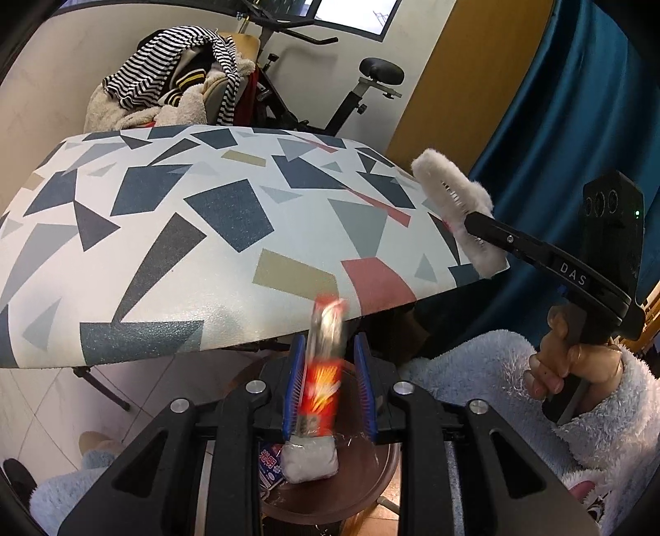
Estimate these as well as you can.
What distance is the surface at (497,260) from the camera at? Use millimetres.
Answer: Approx. 184 millimetres
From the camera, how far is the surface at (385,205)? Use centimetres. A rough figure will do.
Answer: Approx. 44 centimetres
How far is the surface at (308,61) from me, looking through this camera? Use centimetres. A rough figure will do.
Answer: Approx. 105 centimetres
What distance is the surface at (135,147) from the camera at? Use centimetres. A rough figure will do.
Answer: Approx. 34 centimetres
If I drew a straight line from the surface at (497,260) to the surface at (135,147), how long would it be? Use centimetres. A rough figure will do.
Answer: Approx. 60 centimetres
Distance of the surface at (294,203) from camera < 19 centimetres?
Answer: No
